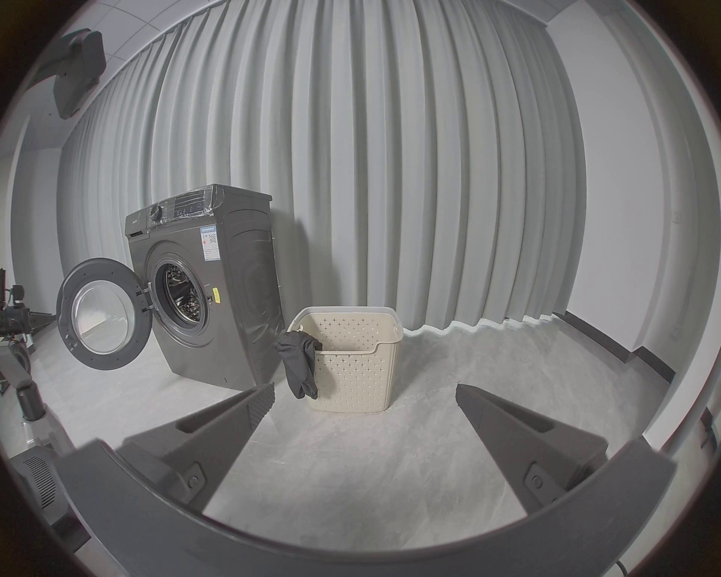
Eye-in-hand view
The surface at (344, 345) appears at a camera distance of 85.4 cm.
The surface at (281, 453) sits 50.6 cm from the camera.
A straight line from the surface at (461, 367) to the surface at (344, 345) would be 62.1 cm long.
